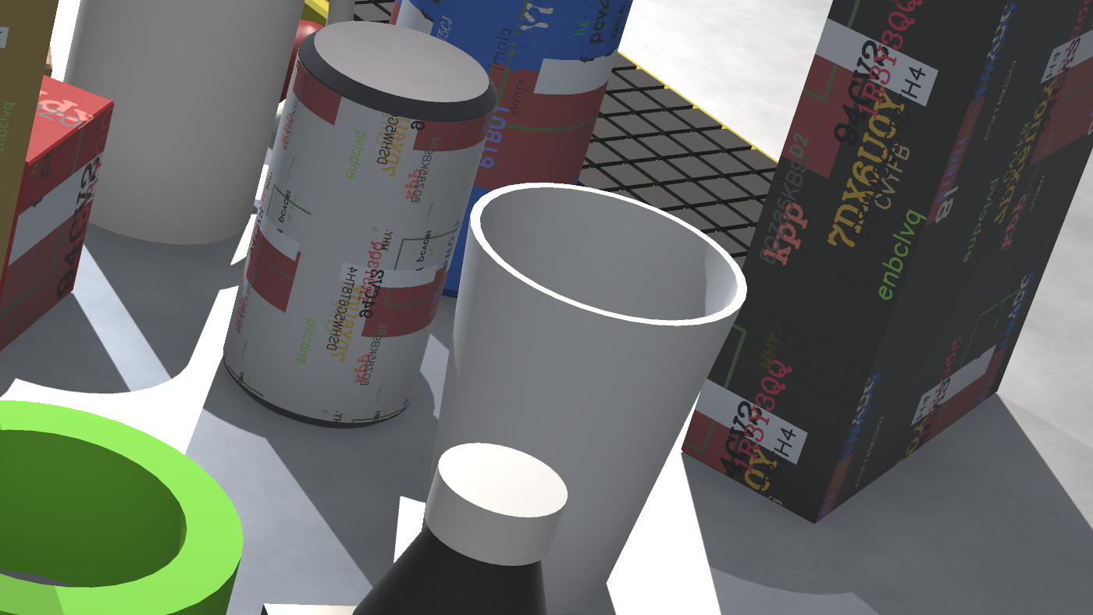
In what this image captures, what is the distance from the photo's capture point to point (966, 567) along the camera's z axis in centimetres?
99.1

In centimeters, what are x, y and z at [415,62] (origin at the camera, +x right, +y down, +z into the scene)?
(-4.2, -7.9, 93.0)

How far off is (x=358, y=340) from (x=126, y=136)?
0.463 ft

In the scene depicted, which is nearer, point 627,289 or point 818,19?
point 627,289

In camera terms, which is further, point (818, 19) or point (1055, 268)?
point (818, 19)

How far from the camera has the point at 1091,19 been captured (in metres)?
0.991

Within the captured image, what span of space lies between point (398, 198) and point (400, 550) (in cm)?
11.1

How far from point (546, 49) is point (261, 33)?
101mm

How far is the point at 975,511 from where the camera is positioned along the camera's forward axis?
1.028m

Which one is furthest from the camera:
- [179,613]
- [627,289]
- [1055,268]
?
[1055,268]

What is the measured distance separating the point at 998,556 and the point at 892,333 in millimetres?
98

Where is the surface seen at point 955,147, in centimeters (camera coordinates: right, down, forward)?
(13.1, -5.1, 92.5)

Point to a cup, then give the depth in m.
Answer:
[583,357], 0.837 m

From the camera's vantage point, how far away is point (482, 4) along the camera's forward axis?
1.009 metres

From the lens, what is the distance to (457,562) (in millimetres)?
644

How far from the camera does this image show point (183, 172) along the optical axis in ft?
3.376

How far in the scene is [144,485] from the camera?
815 mm

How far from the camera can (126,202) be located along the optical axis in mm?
1033
